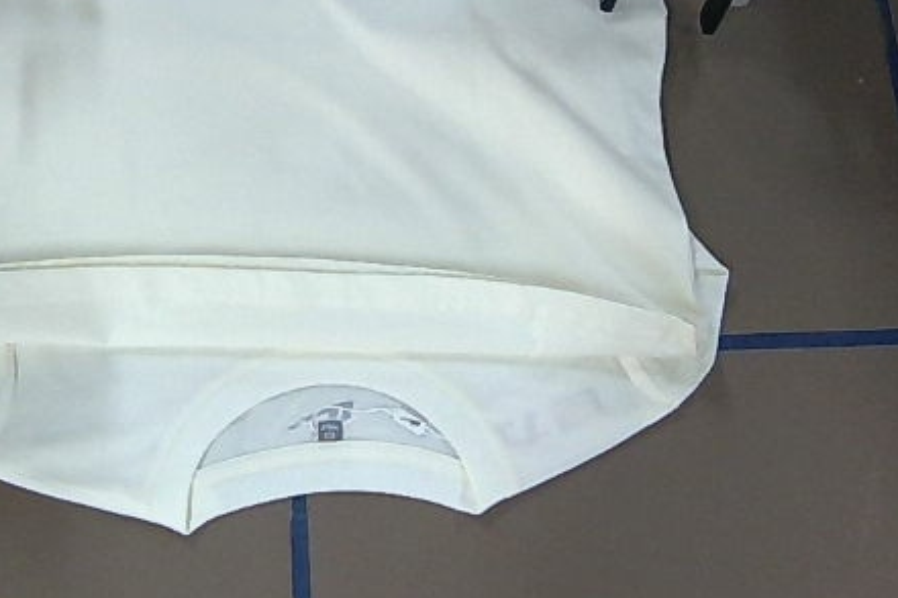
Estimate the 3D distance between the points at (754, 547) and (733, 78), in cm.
30.3
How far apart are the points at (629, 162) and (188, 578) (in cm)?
35.7
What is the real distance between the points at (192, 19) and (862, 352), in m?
0.461
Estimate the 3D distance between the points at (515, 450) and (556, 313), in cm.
8.3
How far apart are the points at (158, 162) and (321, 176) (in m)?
0.101
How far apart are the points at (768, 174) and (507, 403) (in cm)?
23.0
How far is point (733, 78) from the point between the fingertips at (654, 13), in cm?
6.8
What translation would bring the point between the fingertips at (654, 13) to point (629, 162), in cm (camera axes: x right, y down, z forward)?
-2.6, 9.8, -5.9
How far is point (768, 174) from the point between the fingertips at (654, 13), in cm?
12.9
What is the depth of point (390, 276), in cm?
83.0
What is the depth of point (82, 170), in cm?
86.2
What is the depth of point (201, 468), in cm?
79.6
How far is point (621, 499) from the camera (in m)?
0.807
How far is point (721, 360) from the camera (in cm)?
84.2
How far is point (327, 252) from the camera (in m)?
0.845
